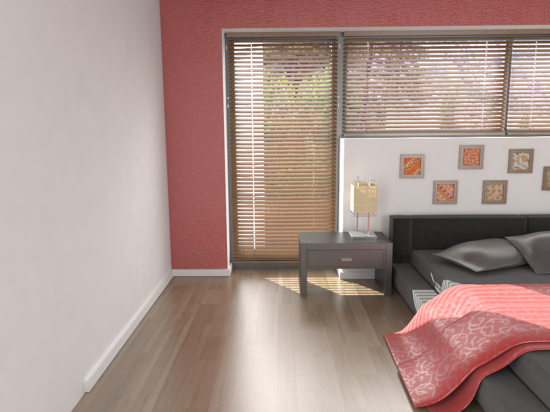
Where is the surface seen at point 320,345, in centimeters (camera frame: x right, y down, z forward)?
(27, 84, 286)

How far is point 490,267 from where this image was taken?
3.20 metres

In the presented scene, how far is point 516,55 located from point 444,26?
2.39ft

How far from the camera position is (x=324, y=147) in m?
4.22

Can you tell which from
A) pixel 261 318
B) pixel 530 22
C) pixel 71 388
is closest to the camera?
pixel 71 388

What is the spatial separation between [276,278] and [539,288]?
204 cm

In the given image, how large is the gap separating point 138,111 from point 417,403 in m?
2.49

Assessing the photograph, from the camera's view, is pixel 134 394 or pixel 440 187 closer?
pixel 134 394

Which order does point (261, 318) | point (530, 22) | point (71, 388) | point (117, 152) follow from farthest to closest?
point (530, 22) > point (261, 318) > point (117, 152) > point (71, 388)

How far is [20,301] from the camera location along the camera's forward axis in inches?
70.3

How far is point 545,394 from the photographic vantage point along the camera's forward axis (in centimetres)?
190

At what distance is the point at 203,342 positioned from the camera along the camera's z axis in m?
2.91

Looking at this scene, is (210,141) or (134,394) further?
(210,141)

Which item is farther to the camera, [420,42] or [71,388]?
[420,42]

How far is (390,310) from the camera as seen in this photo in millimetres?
3397

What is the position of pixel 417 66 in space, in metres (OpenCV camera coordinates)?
(1.24, -1.22, 4.16)

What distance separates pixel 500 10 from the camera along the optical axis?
3848 mm

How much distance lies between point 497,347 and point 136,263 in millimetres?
2226

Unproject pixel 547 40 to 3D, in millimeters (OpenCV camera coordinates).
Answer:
(2346, -1429, 4107)

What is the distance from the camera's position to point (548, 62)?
4086 millimetres

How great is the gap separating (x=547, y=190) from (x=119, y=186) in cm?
340

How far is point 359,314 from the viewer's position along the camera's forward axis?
3.34m

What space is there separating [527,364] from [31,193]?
7.13 ft
